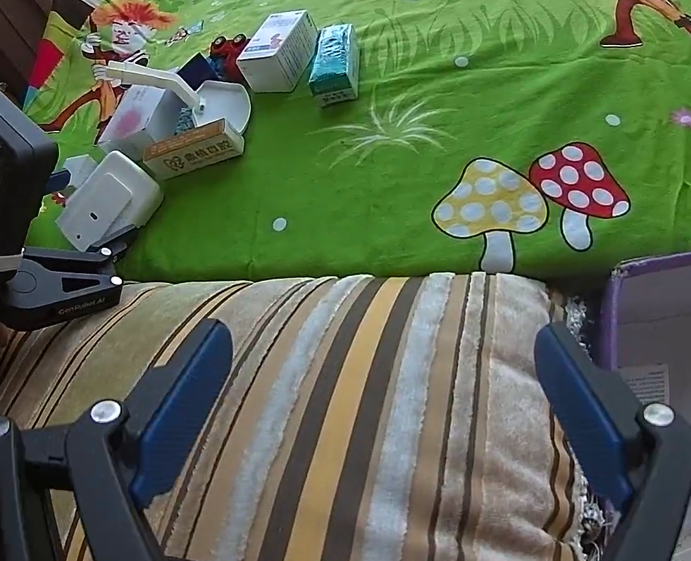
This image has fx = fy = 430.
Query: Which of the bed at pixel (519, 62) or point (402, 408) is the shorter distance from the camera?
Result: Point (402, 408), it seems.
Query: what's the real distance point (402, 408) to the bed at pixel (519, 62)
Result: It comes to 260 mm.
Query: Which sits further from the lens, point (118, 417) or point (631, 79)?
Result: Probably point (631, 79).
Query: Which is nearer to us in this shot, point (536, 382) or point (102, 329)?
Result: Point (536, 382).
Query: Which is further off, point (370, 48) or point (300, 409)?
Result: Looks like point (370, 48).
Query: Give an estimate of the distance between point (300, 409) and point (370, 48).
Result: That's roughly 296 mm.
